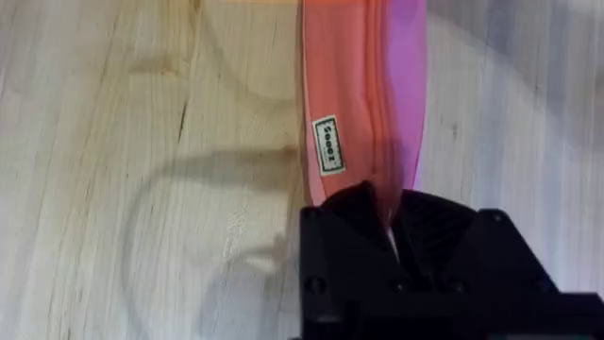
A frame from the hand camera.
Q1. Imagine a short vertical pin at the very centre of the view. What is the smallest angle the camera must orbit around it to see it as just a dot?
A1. around 7°

